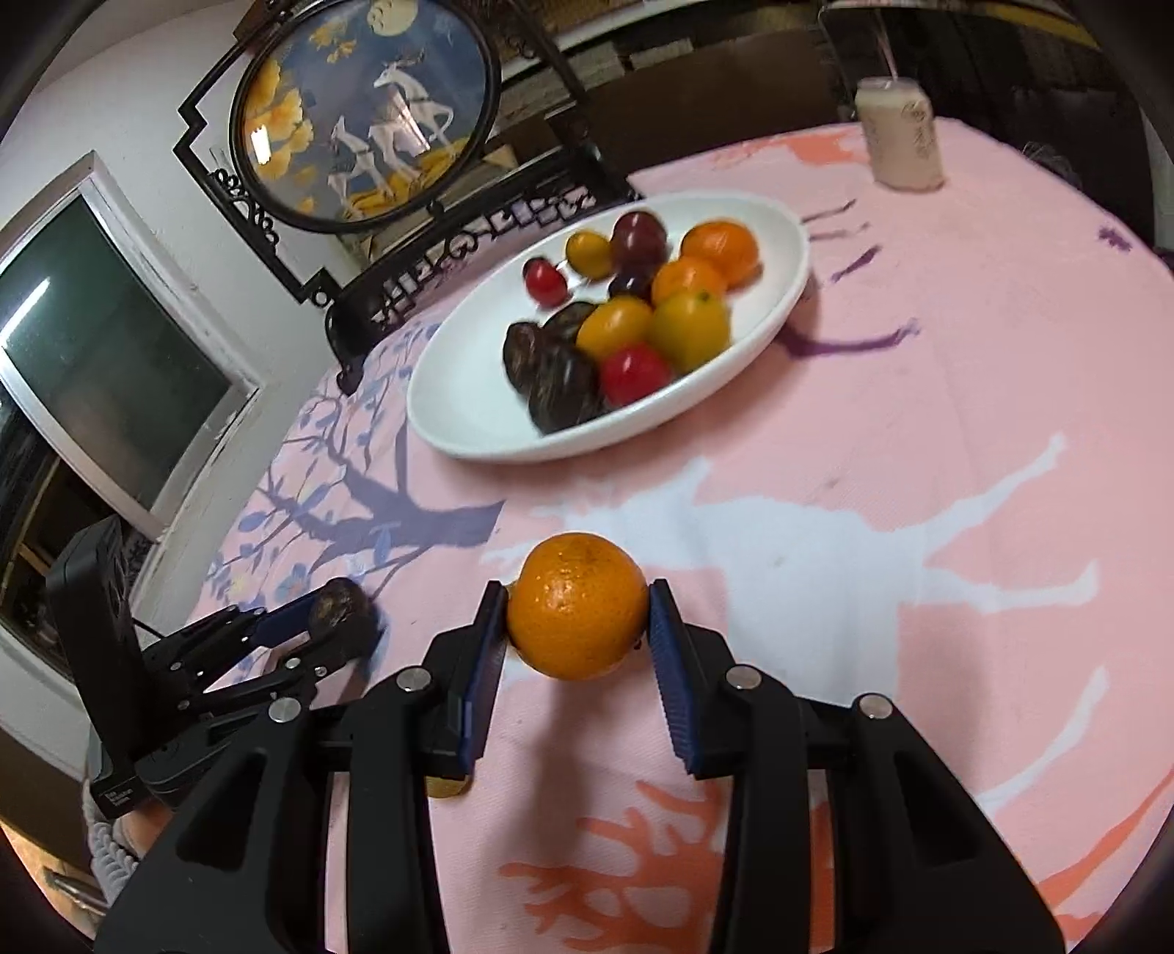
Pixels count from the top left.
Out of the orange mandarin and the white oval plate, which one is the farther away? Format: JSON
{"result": "white oval plate"}
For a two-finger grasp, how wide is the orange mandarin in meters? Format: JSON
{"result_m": 0.035}
